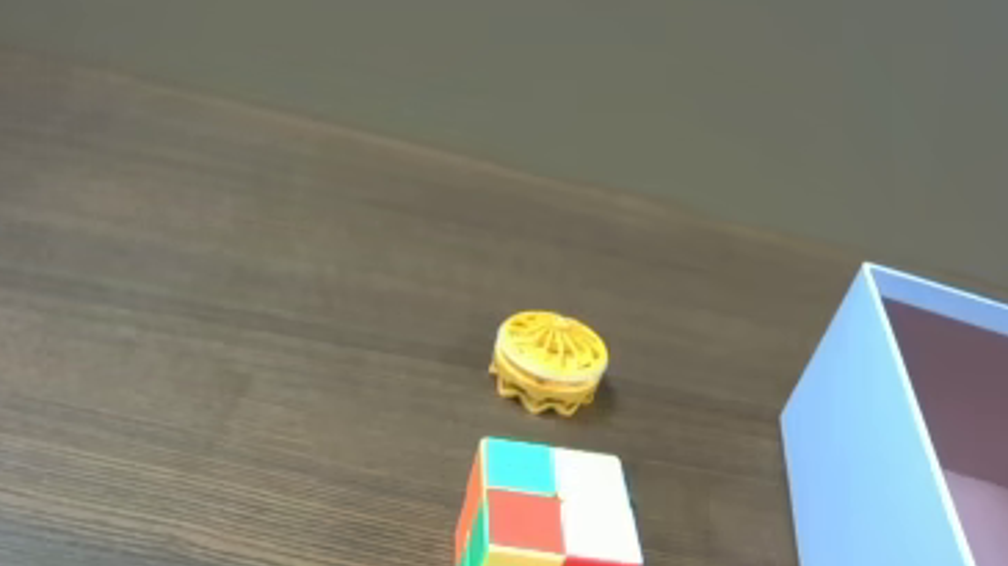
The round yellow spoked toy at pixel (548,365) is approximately 4.8 cm in width.
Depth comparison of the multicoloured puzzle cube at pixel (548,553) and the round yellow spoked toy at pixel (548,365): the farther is the round yellow spoked toy.
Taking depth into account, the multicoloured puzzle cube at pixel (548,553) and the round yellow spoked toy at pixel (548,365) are 13.7 cm apart.
